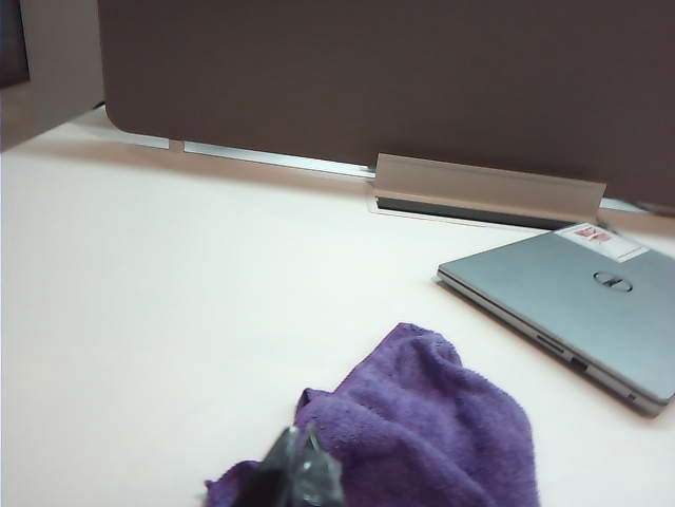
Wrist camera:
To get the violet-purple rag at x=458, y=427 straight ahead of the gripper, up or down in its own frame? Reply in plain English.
To aim directly at the violet-purple rag at x=458, y=427, the end effector must shift, in its own frame, down.

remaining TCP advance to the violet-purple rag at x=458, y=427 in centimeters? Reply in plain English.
The violet-purple rag lies ahead of the gripper tips, along the gripper axis, by 15.7 cm.

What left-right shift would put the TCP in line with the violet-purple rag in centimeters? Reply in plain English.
Compared with the fingertips, the violet-purple rag sits off to the side by 8.1 cm right.

